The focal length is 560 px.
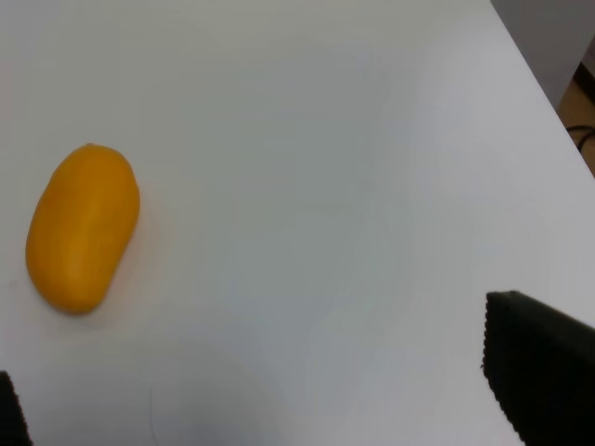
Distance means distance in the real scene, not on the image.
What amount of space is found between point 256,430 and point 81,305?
126mm

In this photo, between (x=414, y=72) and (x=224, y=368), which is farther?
(x=414, y=72)

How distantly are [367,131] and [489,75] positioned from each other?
0.411 ft

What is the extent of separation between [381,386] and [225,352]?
0.10 meters

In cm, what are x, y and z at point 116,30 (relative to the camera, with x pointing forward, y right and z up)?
(51.4, -16.4, 17.4)

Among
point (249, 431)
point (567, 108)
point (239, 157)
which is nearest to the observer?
point (249, 431)

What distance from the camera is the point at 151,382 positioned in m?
0.34

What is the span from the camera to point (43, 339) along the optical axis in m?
0.35

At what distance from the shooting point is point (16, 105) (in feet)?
1.51

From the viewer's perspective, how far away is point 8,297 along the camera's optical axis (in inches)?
14.45

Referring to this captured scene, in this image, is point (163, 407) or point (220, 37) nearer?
point (163, 407)

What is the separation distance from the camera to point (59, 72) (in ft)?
1.58

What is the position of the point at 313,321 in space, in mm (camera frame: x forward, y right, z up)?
(360, 9, -62)

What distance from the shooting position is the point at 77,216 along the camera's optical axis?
348mm

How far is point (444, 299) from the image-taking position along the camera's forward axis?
0.37 metres

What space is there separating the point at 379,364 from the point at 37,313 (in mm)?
217

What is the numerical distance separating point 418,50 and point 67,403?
391mm

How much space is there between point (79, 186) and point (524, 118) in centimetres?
34.0

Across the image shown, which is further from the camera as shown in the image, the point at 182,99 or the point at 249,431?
the point at 182,99

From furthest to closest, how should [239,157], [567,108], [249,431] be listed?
1. [567,108]
2. [239,157]
3. [249,431]

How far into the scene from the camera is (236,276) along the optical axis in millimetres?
377

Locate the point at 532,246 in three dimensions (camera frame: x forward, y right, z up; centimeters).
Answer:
(39.2, 16.0, -1.6)

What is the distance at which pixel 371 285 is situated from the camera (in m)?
0.37
